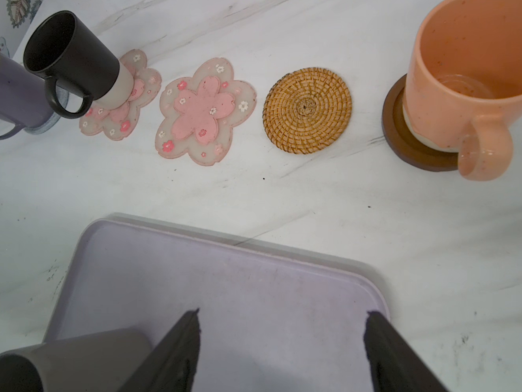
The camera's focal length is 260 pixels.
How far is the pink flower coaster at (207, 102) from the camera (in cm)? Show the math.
Actual size ≈ 14.6 cm
Opposite edges: (172, 158), (230, 64)
Size in the image = √((230 − 172)² + (158 − 64)²) = 110 px
Depth = focal length × actual size ÷ size in the image = 260 × 14.6 ÷ 110 = 34.5 cm
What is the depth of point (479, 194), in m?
0.244
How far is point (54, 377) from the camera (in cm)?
18.2
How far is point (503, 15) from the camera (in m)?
0.196
